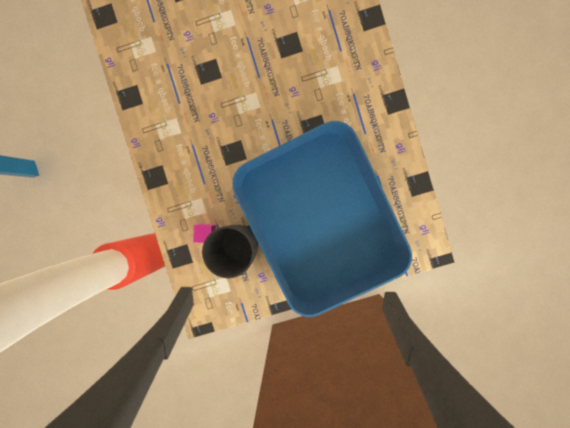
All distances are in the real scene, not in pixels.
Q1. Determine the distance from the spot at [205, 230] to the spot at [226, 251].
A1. 6 centimeters

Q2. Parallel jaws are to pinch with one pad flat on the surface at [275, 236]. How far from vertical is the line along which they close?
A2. 0°

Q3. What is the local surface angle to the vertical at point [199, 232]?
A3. 90°

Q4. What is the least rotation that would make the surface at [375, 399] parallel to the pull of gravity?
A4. 0°

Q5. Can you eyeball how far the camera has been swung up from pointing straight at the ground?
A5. 3°

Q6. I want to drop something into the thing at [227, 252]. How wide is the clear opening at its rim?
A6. 8 centimeters

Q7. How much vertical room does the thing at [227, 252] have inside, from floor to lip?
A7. 10 centimeters

